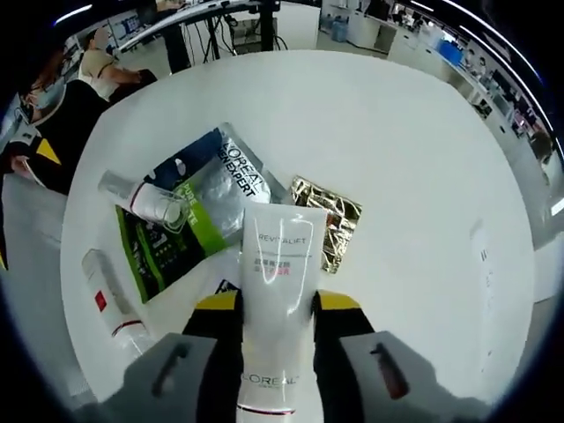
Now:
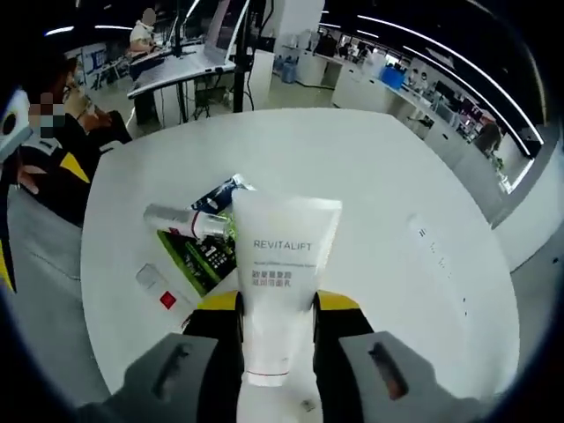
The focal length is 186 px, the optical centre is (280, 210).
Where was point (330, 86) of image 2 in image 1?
[384, 51]
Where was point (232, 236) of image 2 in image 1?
[190, 222]
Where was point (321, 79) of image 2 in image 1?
[374, 42]
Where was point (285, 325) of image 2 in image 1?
moved
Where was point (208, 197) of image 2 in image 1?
[177, 158]
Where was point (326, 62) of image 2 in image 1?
[379, 25]
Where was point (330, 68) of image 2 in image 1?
[384, 32]
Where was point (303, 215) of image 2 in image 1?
moved
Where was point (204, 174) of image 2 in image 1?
[185, 125]
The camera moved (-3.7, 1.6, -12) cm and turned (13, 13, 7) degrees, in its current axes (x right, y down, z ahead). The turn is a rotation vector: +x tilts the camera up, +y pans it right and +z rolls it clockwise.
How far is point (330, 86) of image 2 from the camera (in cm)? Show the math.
Match in image 1: (384, 51)
Lens distortion: too large to triangulate
Estimated depth: about 295.2 cm
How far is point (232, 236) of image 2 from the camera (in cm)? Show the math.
Match in image 1: (190, 222)
Lens distortion: too large to triangulate
Estimated depth: about 23.2 cm
